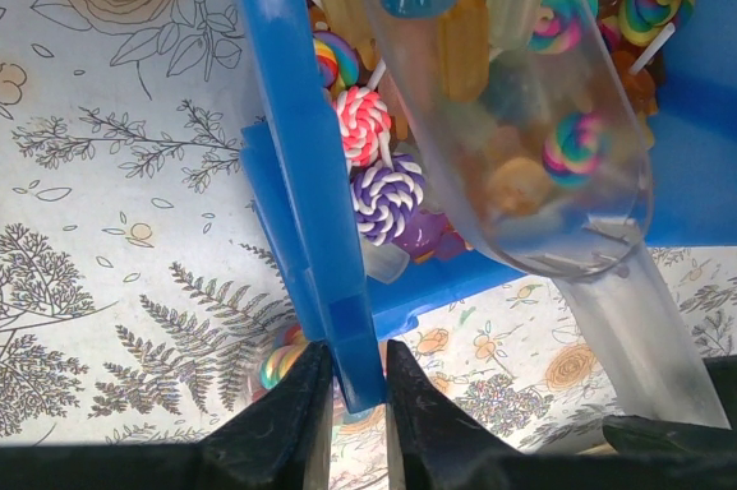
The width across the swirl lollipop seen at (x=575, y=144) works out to 0.015 m.
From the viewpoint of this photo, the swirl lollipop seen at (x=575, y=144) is 0.147 m away.
